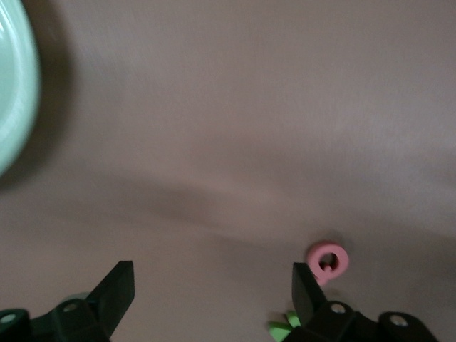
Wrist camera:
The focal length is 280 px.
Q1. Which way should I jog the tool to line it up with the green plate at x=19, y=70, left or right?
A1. left

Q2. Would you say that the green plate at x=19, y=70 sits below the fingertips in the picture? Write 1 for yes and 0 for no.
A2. 0

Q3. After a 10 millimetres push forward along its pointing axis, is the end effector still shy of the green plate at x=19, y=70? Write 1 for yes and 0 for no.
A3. 1

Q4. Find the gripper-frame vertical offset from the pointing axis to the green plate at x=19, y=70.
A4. up by 127 millimetres

